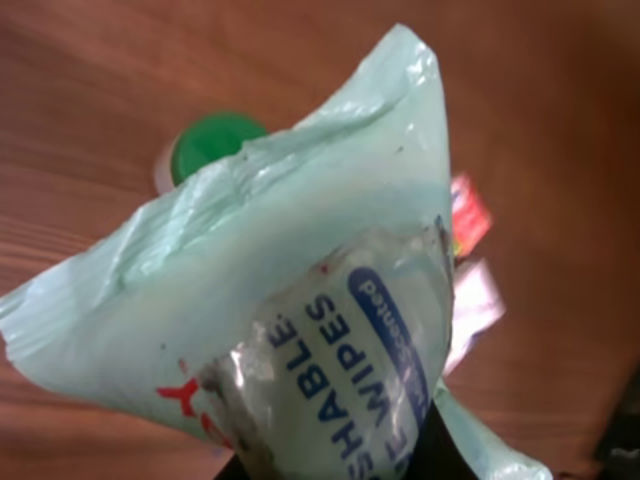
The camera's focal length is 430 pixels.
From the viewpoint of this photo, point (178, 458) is 34.6 cm away.
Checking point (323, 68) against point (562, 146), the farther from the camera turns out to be point (562, 146).
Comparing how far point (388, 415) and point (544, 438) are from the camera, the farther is point (544, 438).
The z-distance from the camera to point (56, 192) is 30.9 cm.
